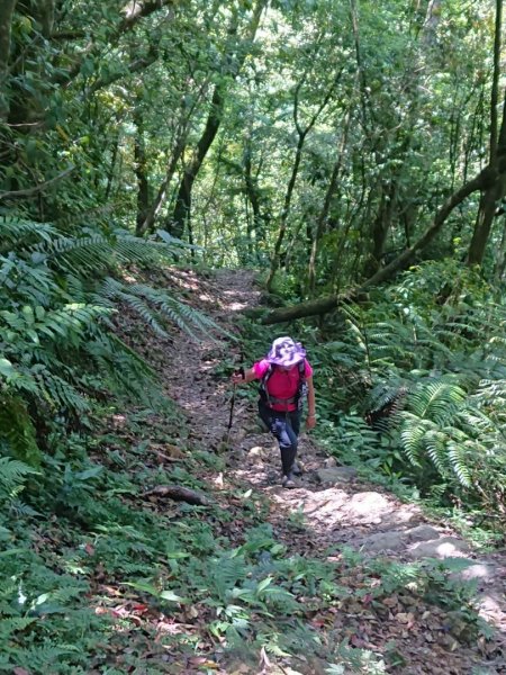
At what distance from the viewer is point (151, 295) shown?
4.80m

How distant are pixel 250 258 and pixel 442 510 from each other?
1725cm

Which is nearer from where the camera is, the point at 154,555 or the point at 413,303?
the point at 154,555

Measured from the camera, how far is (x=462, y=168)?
49.5 ft

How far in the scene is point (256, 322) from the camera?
1309cm

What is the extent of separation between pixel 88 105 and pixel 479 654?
270 inches

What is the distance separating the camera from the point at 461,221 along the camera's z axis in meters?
15.3

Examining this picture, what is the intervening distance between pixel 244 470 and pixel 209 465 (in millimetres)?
527

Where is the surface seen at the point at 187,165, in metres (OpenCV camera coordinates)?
(-1.96, -5.11, 20.42)

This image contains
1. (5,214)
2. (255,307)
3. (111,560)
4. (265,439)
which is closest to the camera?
(111,560)

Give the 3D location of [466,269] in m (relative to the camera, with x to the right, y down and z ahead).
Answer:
(3.52, -1.13, 11.34)

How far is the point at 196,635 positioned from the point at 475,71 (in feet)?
40.5

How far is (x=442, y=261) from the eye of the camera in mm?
13109

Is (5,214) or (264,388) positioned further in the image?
(264,388)

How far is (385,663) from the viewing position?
13.0ft

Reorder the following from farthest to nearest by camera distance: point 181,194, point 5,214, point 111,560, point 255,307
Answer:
point 181,194 > point 255,307 > point 5,214 > point 111,560

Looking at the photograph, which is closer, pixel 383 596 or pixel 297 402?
pixel 383 596

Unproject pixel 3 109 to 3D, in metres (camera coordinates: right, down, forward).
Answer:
(-1.77, -1.62, 4.88)

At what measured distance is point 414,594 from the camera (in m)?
4.77

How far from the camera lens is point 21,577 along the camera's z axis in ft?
11.2

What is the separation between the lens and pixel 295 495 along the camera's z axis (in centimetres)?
687

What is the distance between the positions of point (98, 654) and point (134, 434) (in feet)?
11.7

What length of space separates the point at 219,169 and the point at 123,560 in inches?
944
